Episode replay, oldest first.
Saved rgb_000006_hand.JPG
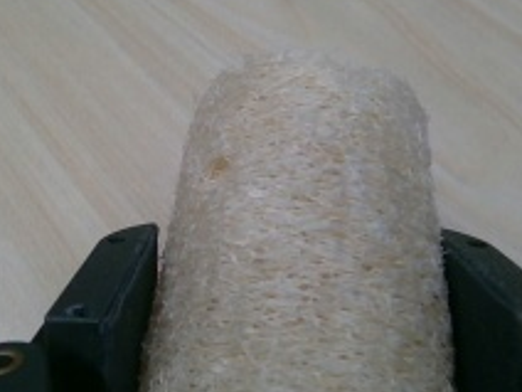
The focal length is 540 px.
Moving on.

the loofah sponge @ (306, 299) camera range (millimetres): 67
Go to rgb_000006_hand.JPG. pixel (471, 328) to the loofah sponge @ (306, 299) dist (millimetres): 28
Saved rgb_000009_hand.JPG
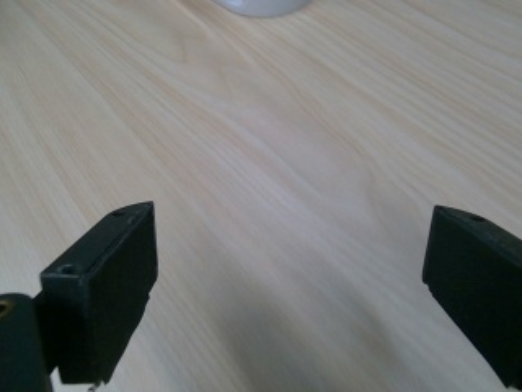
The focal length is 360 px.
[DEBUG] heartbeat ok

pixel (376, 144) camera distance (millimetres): 166
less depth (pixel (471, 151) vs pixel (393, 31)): pixel (471, 151)
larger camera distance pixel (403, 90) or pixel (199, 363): pixel (403, 90)
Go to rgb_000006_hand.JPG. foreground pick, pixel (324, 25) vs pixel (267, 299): pixel (267, 299)
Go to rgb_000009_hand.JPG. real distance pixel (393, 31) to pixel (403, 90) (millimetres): 50
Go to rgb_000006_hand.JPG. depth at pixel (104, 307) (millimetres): 68
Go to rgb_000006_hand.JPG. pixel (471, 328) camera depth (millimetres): 79
